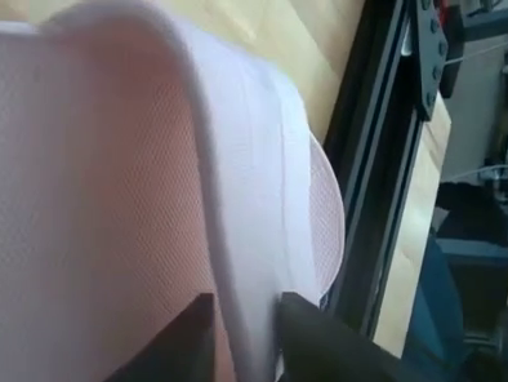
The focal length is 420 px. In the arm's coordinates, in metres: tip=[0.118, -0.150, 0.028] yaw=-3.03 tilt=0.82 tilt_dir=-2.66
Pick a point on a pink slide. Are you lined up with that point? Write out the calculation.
Pink slide: at (246, 297)
Going straight down, the gripper lands at: (175, 287)
Offset right in the picture ≈ -0.014 m (measured parallel to the ground, though from here the point appears right of the landing spot)
Offset up in the picture ≈ 0.007 m (measured parallel to the ground, though from here the point appears below the landing spot)
Picture right, in the arm's axes = (cos(yaw), sin(yaw)) = (cos(-3.03), sin(-3.03)) = (-0.994, -0.111)
Picture up, in the arm's axes = (-sin(yaw), cos(yaw)) = (0.111, -0.994)
Move = offset right × picture right + offset up × picture up = -0.014 × (-0.994, -0.111) + 0.007 × (0.111, -0.994) = (0.015, -0.005) m
Target = tip + move = (0.118, -0.150) + (0.015, -0.005) = (0.133, -0.155) m
Distance to move = √(0.015² + (-0.005)²) = 0.016 m
Lined up (within 0.02 m)? 0.016 < 0.02, so yes
